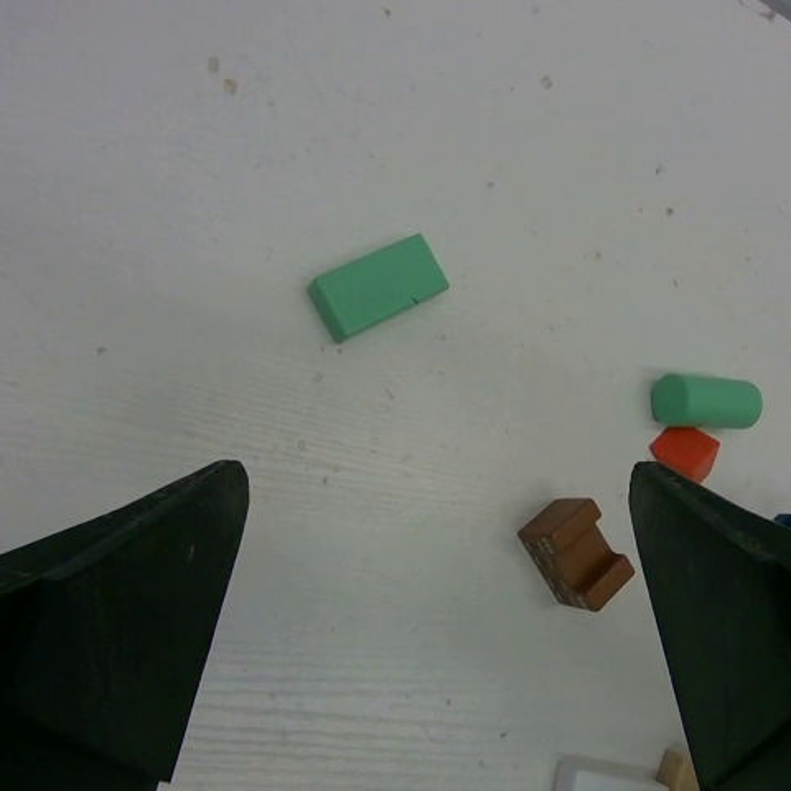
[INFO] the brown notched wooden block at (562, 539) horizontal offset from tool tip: right by 2 inches
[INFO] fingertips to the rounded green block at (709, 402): 10 inches
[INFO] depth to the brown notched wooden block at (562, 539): 12 inches
